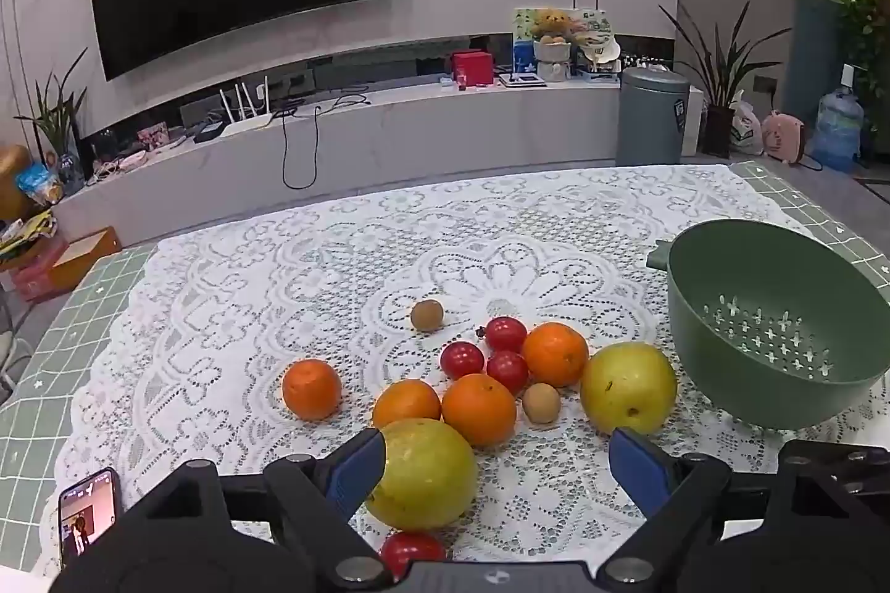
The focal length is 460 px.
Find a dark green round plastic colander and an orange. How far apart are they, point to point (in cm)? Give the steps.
Dark green round plastic colander: at (783, 335), depth ≈ 36.5 cm
Orange: at (478, 405), depth ≈ 28.0 cm
Difference across the image ≈ 27.8 cm
Depth difference = 36.5 - 28.0 = 8.5 cm
Distance = sqrt(difference across the image^2 + depth difference^2) = sqrt(27.8^2 + 8.5^2) = 29.1 cm
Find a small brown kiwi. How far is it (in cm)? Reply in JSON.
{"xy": [426, 313], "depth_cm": 37.5}
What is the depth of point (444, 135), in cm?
153.8
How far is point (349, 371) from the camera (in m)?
0.353
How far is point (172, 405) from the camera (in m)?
0.323
